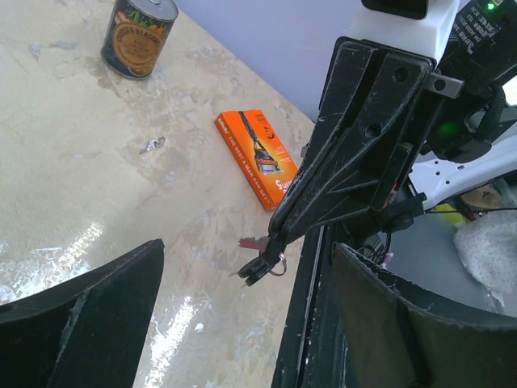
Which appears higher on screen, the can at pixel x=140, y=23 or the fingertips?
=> The can at pixel x=140, y=23
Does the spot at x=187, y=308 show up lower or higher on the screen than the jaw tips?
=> Lower
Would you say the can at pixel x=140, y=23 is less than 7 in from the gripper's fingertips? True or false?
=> False
